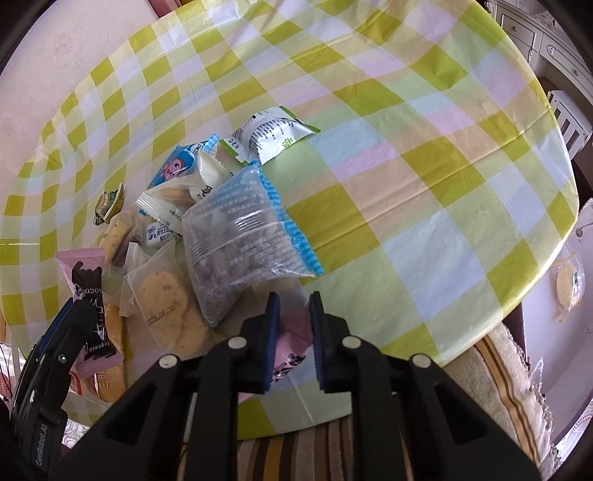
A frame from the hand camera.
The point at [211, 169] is 4.9 centimetres above the table.
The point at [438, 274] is 0.0 centimetres above the table.
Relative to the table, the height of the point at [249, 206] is 3.9 centimetres.
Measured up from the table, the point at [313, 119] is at 0.0 centimetres.
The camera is 13.9 centimetres above the table.
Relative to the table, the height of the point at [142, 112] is 1.8 centimetres.
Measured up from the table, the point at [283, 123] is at 2.6 centimetres.
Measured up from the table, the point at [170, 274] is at 2.8 centimetres.
